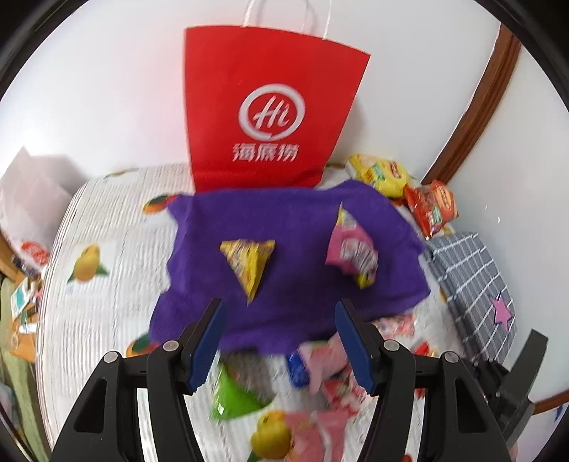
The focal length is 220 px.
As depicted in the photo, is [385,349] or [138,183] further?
[138,183]

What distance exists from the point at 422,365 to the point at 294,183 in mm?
346

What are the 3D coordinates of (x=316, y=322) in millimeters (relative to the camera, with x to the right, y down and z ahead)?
(38, 81, 224)

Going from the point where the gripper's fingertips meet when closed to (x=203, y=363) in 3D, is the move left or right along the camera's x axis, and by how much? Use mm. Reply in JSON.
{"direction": "left", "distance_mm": 31}

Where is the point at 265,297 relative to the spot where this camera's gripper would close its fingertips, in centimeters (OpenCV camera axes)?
(-1.8, 2.7, 13.0)

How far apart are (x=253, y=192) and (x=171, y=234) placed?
0.139 m

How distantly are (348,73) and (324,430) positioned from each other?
0.408 meters

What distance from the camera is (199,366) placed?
70mm

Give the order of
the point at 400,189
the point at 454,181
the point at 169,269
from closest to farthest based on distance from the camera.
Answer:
the point at 169,269 < the point at 400,189 < the point at 454,181

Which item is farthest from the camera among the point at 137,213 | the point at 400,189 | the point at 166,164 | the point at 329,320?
the point at 400,189

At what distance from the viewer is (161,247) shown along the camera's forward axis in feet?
0.916

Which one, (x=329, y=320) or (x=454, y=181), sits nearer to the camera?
(x=329, y=320)

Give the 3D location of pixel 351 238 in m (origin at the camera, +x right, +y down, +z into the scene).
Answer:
(0.086, -0.010, 0.258)

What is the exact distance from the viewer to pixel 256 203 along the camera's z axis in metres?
0.322

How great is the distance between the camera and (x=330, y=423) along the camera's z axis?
163mm

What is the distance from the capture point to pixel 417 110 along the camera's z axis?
378 millimetres

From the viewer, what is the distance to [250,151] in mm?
292

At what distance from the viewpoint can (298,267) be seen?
0.975 ft

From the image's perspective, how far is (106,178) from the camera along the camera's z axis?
0.334m

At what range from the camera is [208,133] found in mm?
253

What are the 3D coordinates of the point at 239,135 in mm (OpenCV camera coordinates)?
(-57, -152, 266)

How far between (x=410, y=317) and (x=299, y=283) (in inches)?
6.83

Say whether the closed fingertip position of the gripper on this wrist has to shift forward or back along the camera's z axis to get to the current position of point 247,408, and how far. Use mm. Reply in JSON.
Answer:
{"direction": "forward", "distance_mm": 26}

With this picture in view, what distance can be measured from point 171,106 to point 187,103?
13.2cm

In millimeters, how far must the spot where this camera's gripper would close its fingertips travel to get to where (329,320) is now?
120

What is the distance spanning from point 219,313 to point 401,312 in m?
0.258

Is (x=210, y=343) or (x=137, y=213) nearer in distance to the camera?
(x=210, y=343)
